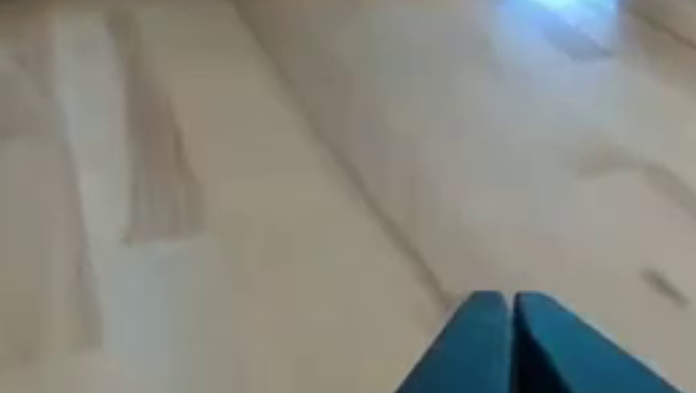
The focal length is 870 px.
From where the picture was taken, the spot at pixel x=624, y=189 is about 13.0 inches away.
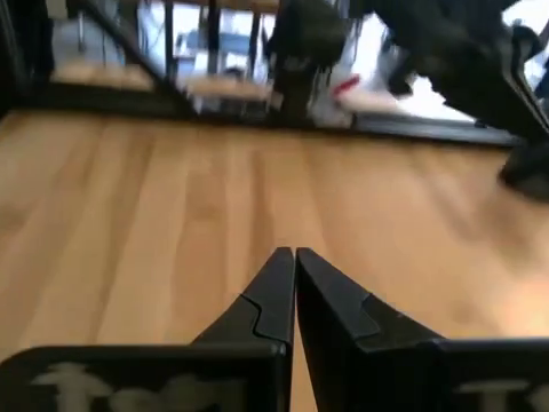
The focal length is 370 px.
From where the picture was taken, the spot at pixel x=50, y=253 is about 11.5 inches away.
